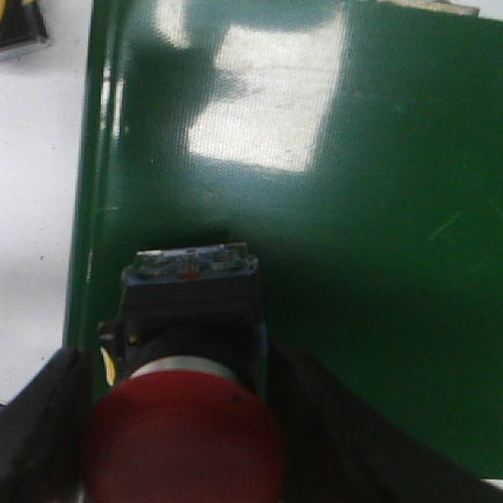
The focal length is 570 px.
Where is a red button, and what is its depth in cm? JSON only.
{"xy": [183, 451], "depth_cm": 9.8}
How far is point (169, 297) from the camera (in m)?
0.135
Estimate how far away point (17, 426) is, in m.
0.087
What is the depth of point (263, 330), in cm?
13.3
